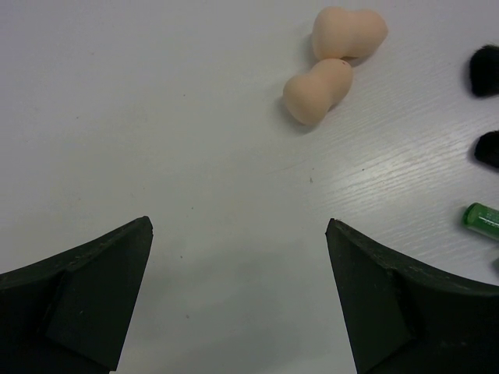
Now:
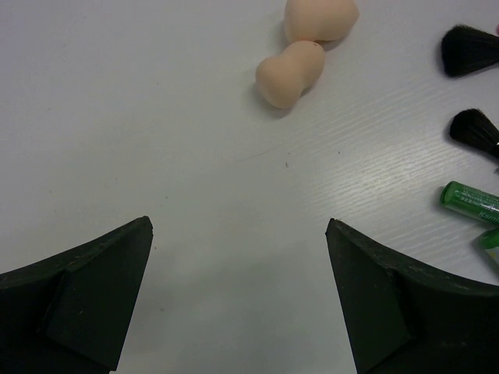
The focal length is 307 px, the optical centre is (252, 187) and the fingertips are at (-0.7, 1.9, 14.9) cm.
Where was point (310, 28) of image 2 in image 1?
[339, 46]
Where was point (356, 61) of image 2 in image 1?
[383, 78]
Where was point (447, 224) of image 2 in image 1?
[468, 244]
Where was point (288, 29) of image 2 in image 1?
[317, 46]
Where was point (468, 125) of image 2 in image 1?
[494, 147]
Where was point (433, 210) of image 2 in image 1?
[455, 230]
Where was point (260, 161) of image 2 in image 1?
[284, 176]
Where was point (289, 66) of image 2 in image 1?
[317, 85]
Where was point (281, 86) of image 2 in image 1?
[308, 105]
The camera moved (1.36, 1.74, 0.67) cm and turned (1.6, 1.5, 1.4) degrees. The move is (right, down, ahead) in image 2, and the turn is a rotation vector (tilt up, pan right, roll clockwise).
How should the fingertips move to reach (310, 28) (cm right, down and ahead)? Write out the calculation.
Match in image 1: (339, 46)
Lens distortion: small
With the camera's turn undone = (339, 46) rotated by (-1.6, -1.5, -1.4) degrees = (326, 55)
Shift in y = 55 - 28 = 27 px
Pixels from centre = 55 - 187 = -132 px
Depth = (focal length × move down - pixels from centre × move ahead) / shift = (307 × 1.74 - (-132) × 0.67) / 27 = (534.18 - (-88.44)) / 27 = 622.62 / 27 = 23.1 cm
Right of the camera ≈ 4.4 cm
Down from the camera ≈ -12.2 cm
From the fingertips = (right, down, depth) - fingertips = (4.4, -12.2, 23.1) - (-0.7, 1.9, 14.9) = (5.1, -14.1, 8.2) cm
Between the fingers? no
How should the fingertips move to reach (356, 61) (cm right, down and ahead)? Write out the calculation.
Match in image 1: (383, 78)
Lens distortion: small
With the camera's turn undone = (383, 78) rotated by (-1.6, -1.5, -1.4) degrees = (370, 86)
Shift in y = 86 - 61 = 25 px
Pixels from centre = 86 - 187 = -101 px
Depth = (focal length × move down - pixels from centre × move ahead) / shift = (307 × 1.74 - (-101) × 0.67) / 25 = (534.18 - (-67.67)) / 25 = 601.85 / 25 = 24.1 cm
Right of the camera ≈ 8.3 cm
Down from the camera ≈ -10.0 cm
From the fingertips = (right, down, depth) - fingertips = (8.3, -10.0, 24.1) - (-0.7, 1.9, 14.9) = (9.0, -11.9, 9.2) cm
Between the fingers? no
